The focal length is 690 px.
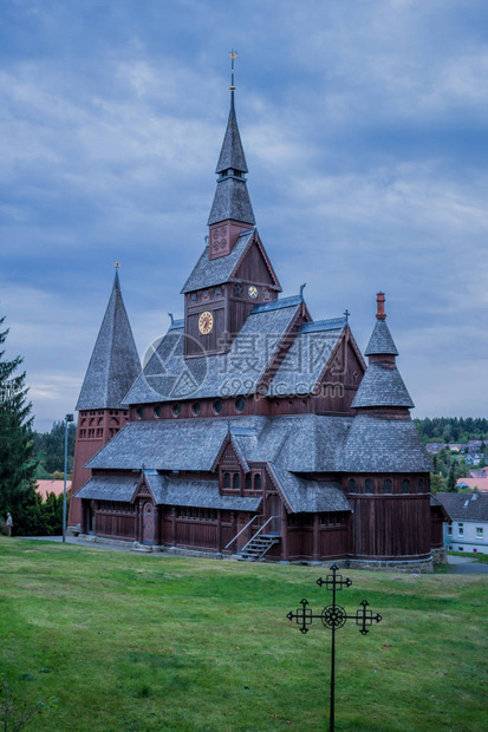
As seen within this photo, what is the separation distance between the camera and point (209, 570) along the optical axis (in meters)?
28.1

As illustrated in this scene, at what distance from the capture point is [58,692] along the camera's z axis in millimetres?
12641

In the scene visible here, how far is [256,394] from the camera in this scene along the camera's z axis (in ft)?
132

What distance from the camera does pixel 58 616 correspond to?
17172 millimetres

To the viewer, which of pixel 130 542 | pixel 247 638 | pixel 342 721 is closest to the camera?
pixel 342 721

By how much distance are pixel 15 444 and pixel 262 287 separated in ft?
73.2

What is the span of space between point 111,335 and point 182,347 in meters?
9.26

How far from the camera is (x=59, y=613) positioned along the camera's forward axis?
1756 centimetres

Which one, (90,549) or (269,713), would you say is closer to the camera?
(269,713)

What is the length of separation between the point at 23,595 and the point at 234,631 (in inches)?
241

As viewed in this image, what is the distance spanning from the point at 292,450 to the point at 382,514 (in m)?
5.75

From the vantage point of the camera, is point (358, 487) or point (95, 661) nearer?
point (95, 661)

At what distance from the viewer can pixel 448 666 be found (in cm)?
1598

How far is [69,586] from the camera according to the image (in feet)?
71.8

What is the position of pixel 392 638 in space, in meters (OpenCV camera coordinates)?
(3.94, 7.21, 18.14)

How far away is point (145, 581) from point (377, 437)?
52.6 ft

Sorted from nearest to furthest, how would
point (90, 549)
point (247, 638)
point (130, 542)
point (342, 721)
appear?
point (342, 721) → point (247, 638) → point (90, 549) → point (130, 542)

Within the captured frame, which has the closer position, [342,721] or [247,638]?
[342,721]

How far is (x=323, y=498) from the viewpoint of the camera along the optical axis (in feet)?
114

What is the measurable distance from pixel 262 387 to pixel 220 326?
7.34 m

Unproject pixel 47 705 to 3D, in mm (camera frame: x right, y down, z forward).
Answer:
(-3354, 5810, 11727)

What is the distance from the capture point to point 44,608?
17812 mm

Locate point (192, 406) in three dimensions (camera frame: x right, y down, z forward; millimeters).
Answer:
(-3466, 2718, 45719)
